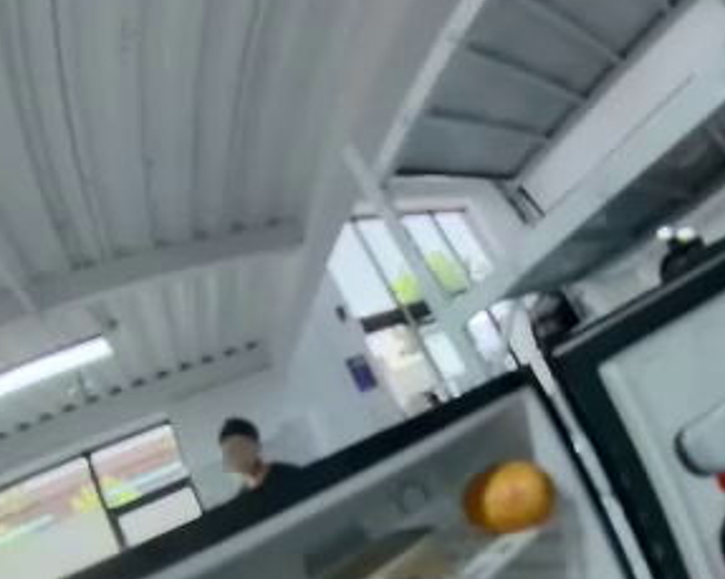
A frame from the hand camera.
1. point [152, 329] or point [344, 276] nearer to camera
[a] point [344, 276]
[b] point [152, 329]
b
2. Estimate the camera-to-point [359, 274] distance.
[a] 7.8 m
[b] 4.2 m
b
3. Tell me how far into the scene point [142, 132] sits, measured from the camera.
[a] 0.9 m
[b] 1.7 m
b
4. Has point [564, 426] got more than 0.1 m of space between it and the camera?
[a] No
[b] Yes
b
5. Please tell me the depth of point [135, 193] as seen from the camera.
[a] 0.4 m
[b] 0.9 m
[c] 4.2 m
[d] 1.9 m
d
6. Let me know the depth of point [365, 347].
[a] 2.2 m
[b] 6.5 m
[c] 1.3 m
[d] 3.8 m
d
